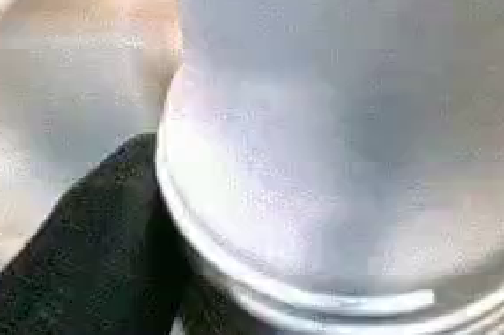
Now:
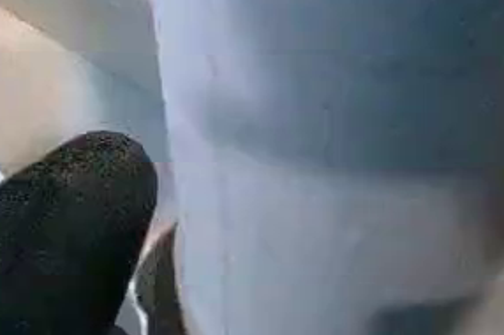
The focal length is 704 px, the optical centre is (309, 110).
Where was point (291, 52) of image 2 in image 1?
moved
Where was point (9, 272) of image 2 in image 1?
on the gripper
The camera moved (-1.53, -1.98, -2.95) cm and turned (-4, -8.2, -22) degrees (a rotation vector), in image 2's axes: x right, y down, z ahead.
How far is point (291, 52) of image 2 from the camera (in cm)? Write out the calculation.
In image 1: it moved, so can't triangulate
Estimated depth ≈ 5.1 cm
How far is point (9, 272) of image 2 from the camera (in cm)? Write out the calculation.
In image 1: it moves with the camera, so can't triangulate
Estimated depth ≈ 7.0 cm
